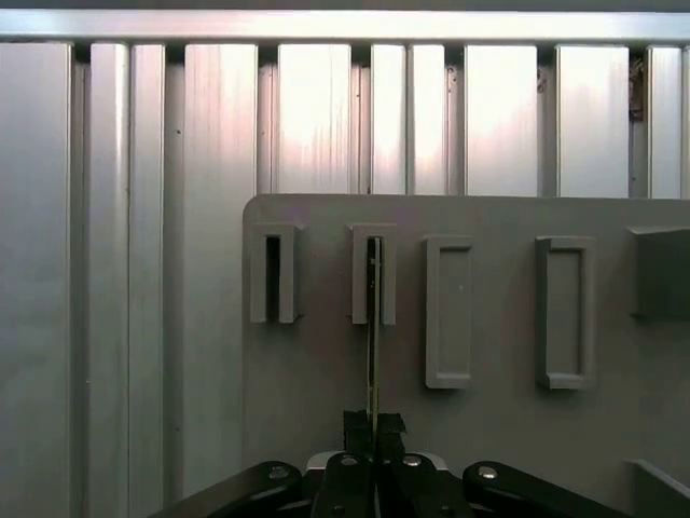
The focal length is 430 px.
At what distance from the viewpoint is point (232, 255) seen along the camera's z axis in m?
0.181

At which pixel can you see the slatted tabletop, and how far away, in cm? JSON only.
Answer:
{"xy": [139, 270], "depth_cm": 18.1}

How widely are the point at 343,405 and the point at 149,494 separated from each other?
0.306ft

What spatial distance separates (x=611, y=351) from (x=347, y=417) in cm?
11.1

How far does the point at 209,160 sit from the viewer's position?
0.596 feet

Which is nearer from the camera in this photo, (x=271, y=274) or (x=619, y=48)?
(x=271, y=274)

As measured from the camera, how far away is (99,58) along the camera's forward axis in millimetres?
181

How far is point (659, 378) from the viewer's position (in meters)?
0.173

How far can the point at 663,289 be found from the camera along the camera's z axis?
158 mm

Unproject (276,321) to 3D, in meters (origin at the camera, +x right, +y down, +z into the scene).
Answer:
(-0.026, 0.022, 0.170)

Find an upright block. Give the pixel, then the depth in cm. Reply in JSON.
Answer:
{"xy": [358, 282], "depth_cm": 15.4}

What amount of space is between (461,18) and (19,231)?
21.0cm

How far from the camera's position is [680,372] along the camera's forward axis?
0.173 meters

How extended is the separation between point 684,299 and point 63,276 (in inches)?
9.53

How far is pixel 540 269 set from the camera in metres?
0.168

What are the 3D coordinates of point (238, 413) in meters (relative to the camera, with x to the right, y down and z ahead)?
(-0.044, 0.063, 0.180)

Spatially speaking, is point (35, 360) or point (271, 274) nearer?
point (271, 274)

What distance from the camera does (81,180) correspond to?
18.3cm

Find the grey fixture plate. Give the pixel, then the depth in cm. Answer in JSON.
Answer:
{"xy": [495, 432], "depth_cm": 17.2}
